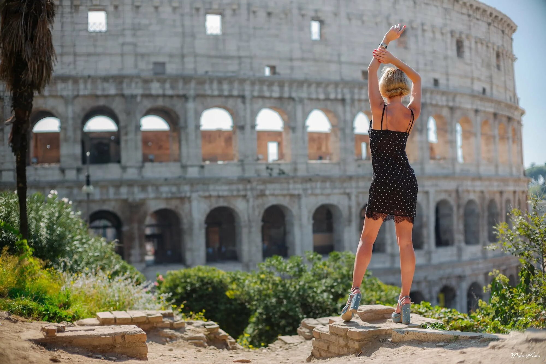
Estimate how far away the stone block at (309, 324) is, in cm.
1050.8
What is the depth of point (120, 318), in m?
8.242
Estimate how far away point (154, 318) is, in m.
8.906
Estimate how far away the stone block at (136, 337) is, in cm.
674.6
